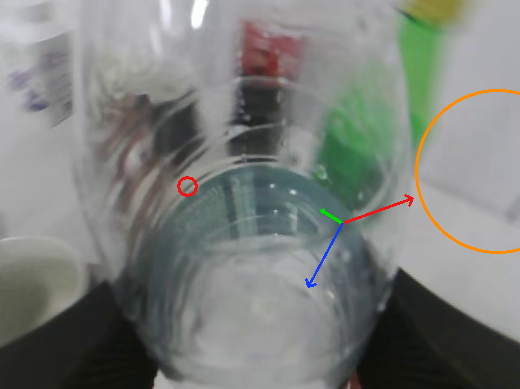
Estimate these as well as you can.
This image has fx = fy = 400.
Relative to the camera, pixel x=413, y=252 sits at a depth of 13.0in.
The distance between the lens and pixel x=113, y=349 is 2.6in.
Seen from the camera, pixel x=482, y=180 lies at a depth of 15.0in.
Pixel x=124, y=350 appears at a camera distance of 2.8in.
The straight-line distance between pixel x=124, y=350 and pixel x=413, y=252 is 11.8in.
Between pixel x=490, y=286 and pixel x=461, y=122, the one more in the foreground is pixel x=490, y=286.
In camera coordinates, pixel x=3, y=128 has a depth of 16.3in.
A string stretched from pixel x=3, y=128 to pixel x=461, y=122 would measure 17.7in.
